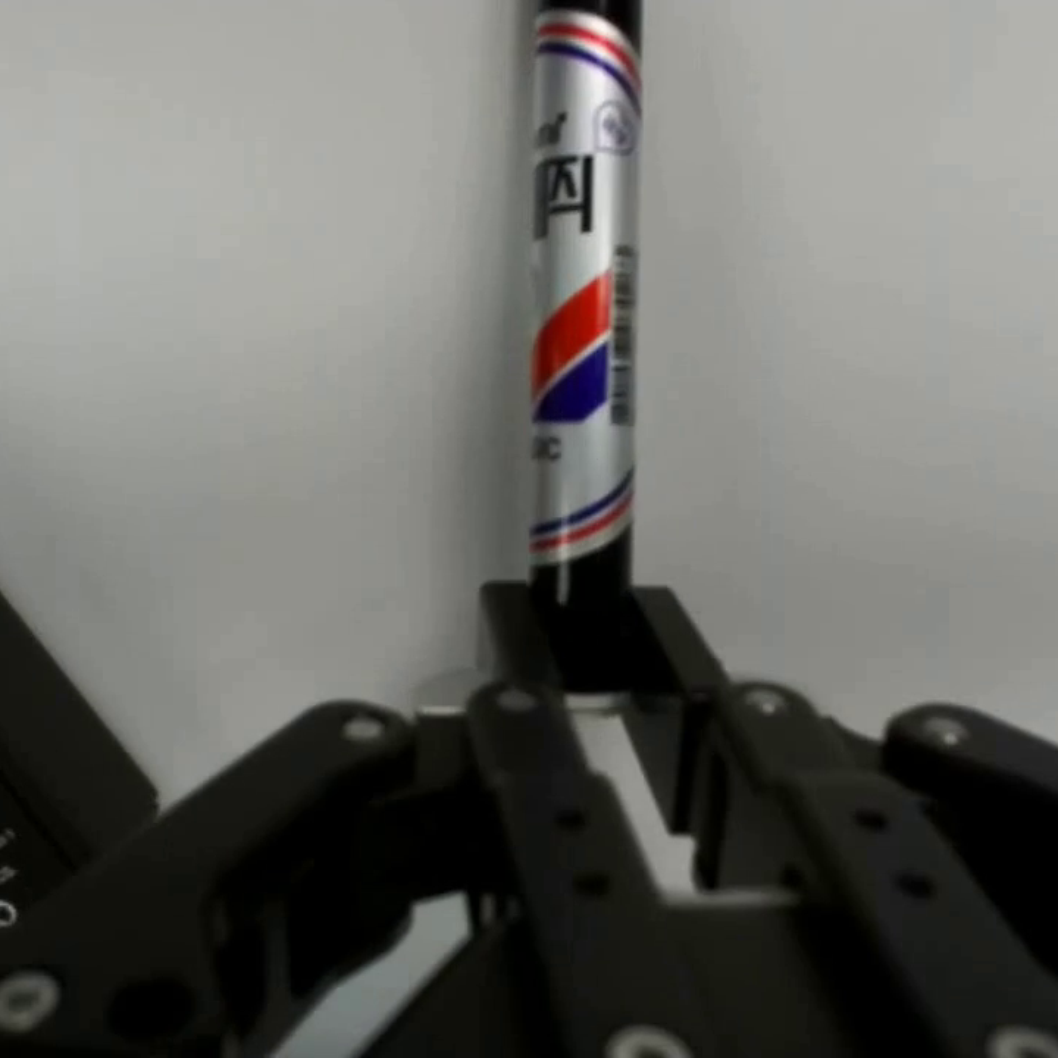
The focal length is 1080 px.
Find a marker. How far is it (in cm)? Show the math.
Position in the image: (584, 130)
Opposite edges: (537, 307), (631, 307)
Span in pixels = 631 − 537 = 94 px
Real span ≈ 1.4 cm
Depth = focal length × real span ÷ span in pixels = 1080 × 1.4 ÷ 94 = 16.1 cm
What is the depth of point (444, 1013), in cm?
8.4
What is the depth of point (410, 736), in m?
0.12
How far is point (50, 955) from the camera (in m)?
0.09
